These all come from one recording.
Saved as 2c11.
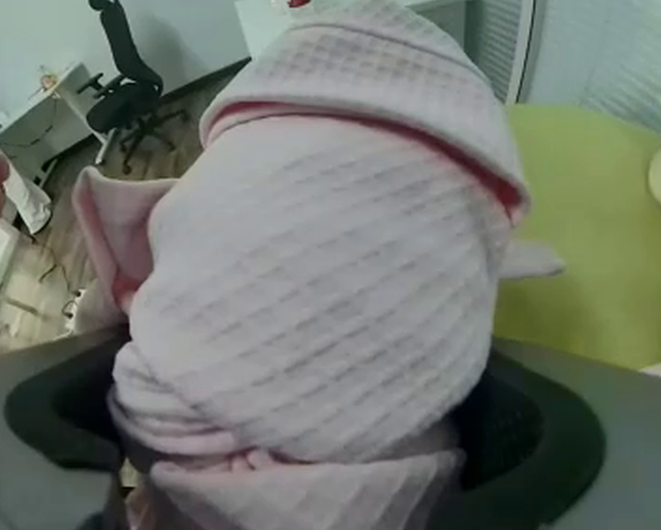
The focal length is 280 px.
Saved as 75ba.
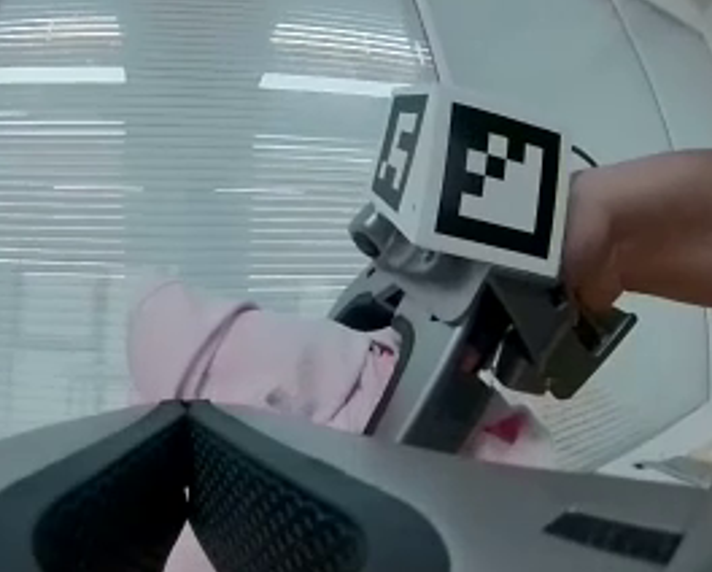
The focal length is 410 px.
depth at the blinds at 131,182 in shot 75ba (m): 0.64
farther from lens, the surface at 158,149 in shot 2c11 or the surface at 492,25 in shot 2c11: surface at 158,149 in shot 2c11
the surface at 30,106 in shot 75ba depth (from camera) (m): 0.56
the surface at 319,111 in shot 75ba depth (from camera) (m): 0.82
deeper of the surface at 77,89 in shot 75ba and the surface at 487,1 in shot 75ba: surface at 487,1 in shot 75ba
